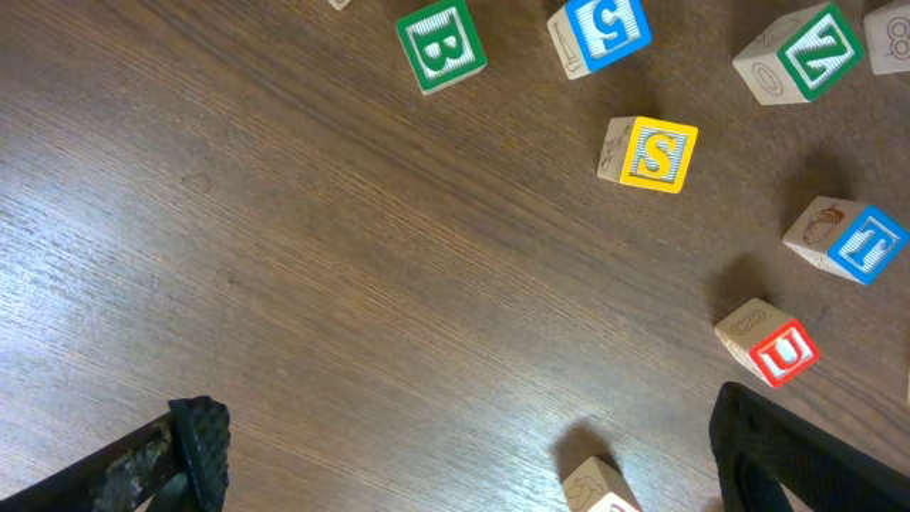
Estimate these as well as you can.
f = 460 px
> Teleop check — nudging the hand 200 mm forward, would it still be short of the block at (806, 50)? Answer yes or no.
No
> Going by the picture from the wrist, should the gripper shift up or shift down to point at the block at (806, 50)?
Up
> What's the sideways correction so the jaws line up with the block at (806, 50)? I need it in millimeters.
Right 152 mm
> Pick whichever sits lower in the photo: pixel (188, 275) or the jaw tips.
The jaw tips
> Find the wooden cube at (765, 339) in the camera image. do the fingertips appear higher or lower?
Lower
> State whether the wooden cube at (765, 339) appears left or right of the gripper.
Right
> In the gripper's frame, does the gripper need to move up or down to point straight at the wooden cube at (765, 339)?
Down
